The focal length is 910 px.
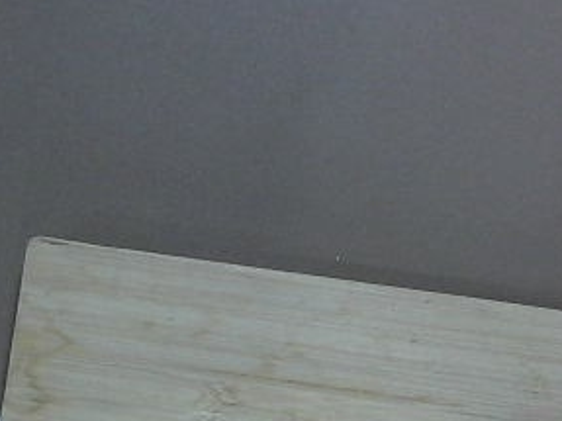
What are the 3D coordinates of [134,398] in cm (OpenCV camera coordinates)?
(-5.0, 6.4, 30.4)

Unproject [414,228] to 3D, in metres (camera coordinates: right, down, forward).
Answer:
(0.050, 0.007, 0.343)

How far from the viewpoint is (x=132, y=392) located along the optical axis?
305 millimetres

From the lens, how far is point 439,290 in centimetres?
34.1

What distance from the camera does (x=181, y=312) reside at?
31.1cm

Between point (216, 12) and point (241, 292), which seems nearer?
point (241, 292)

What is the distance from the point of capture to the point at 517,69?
0.36m

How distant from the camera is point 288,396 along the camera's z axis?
31.2 centimetres

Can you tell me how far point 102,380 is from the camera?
0.30 m

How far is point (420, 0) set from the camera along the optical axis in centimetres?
35.6

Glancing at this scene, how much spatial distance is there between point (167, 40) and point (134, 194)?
0.194 feet

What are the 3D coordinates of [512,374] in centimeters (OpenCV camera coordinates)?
(8.3, 5.9, 32.4)

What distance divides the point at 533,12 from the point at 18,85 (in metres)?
0.20

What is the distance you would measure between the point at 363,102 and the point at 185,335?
0.11 metres

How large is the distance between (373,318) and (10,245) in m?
0.13

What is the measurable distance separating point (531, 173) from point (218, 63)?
0.13m

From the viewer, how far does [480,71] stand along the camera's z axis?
1.167 feet

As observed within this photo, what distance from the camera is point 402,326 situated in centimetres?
32.1

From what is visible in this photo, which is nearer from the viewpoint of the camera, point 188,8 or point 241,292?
point 241,292

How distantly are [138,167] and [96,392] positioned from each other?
0.275ft
